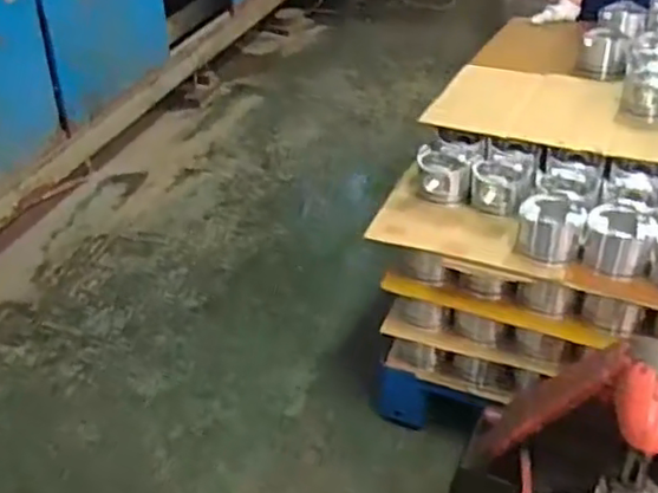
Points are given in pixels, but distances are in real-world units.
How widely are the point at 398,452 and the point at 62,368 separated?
86.7 centimetres

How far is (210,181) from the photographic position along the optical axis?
8.233 feet

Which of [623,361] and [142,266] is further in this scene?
[142,266]

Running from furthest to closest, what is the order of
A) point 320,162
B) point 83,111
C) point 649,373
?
point 320,162, point 83,111, point 649,373

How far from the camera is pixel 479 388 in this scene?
63.58 inches

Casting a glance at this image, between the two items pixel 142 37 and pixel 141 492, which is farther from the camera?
pixel 142 37

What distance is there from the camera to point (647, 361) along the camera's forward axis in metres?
1.207

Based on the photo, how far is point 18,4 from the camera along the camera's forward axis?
1.889m

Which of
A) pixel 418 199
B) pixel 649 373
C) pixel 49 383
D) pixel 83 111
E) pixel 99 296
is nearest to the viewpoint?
pixel 649 373

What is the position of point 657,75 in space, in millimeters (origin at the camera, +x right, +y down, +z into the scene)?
(683, -364, 1664)

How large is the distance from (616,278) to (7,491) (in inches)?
49.55

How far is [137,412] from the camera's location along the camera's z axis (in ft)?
5.796

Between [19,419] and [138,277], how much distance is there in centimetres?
56.7

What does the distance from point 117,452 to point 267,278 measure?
0.634 meters

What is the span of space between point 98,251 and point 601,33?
1.497 metres

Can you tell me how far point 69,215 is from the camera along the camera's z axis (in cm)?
233.9

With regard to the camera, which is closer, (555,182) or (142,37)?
(555,182)

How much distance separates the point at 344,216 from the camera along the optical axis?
8.177 feet

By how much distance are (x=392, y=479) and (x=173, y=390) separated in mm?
572

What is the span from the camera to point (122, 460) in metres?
1.616

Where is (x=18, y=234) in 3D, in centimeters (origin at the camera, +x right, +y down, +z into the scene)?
(-95.4, -3.4, 218.6)

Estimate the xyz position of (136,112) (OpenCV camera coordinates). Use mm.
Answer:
(-699, -485, 2620)

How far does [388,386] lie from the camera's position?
165.7 centimetres
